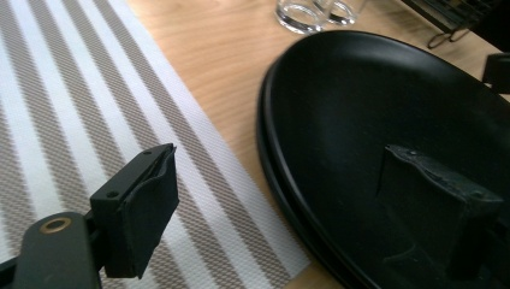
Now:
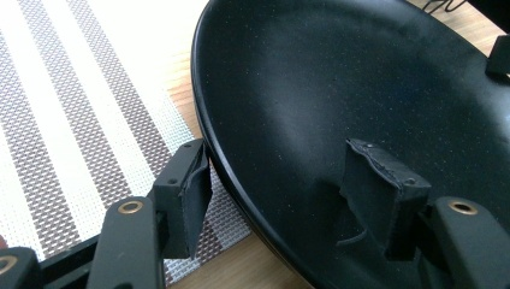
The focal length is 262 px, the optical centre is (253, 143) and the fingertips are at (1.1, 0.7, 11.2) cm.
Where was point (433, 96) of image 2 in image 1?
[451, 130]
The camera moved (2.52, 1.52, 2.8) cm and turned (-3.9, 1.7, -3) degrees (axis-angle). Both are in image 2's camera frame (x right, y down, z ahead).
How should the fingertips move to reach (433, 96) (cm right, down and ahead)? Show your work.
Match in image 1: (451, 130)
Lens distortion: small
With the camera's turn undone = (451, 130) rotated by (3.9, -1.7, 3) degrees = (441, 123)
Disparity in y = 123 - 96 = 27 px
Pixels from centre = 123 - 143 = -20 px
Depth = (focal length × move down - pixels from centre × move ahead) / disparity = (262 × 1.52 - (-20) × 2.8) / 27 = (398.24 - (-56)) / 27 = 454.24 / 27 = 16.8 cm
Right of the camera ≈ 11.7 cm
Down from the camera ≈ -3.0 cm
Offset = (right, down, depth) - fingertips = (11.7, -3.0, 16.8) - (1.1, 0.7, 11.2) = (10.6, -3.7, 5.6) cm
If I closed now, would that point be between the fingertips? no
